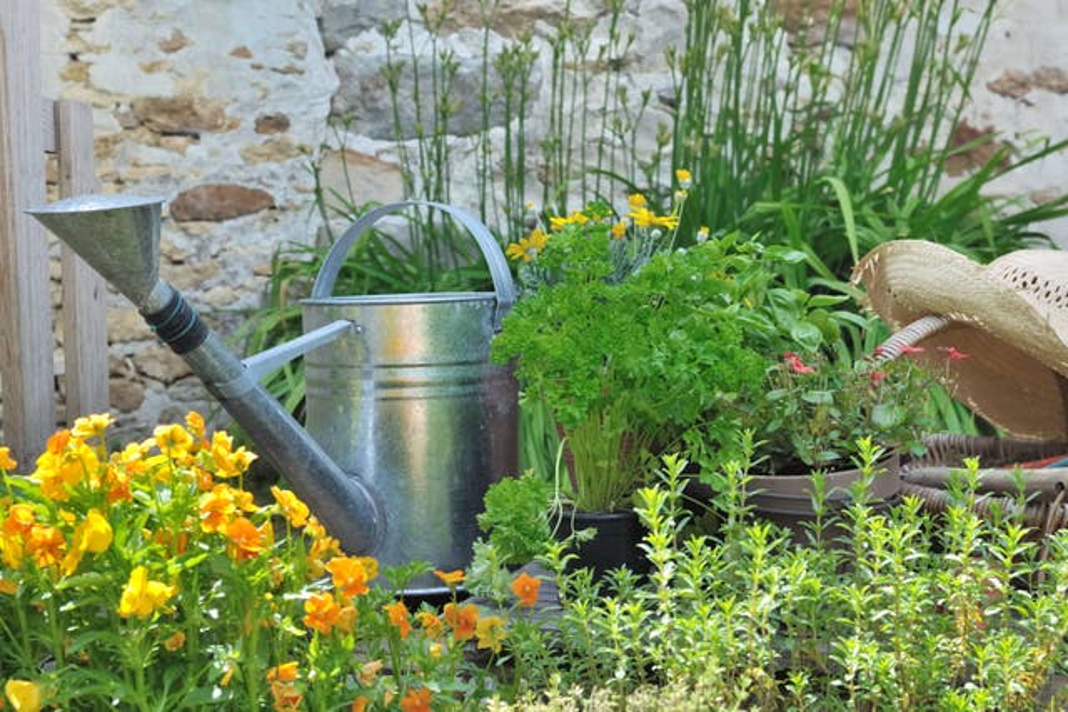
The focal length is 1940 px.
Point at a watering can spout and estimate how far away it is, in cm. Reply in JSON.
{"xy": [209, 359], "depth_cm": 204.4}
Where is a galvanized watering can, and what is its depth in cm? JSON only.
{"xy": [357, 386], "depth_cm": 242.2}
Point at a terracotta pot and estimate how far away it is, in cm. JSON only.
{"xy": [800, 496], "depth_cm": 207.8}
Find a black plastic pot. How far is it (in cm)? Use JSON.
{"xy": [604, 541], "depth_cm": 211.3}
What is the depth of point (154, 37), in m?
3.63
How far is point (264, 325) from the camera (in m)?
3.44
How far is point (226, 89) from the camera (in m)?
3.69
